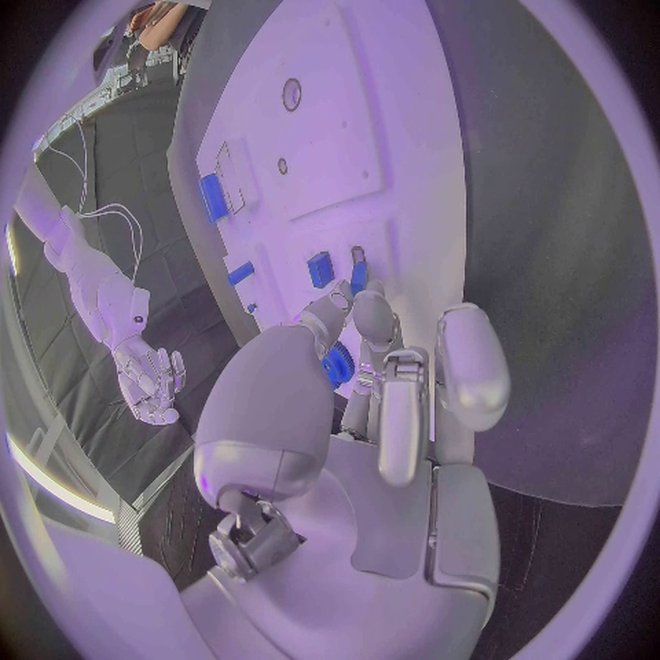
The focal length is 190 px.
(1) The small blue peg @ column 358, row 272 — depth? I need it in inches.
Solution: 5 in
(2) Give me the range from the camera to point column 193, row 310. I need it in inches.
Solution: 38 in
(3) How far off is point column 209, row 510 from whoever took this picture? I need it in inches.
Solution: 28 in
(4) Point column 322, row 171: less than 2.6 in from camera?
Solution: nope
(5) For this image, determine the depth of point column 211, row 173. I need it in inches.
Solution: 8 in
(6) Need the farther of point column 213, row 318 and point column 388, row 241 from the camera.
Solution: point column 213, row 318
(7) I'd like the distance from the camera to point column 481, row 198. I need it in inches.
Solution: 3 in
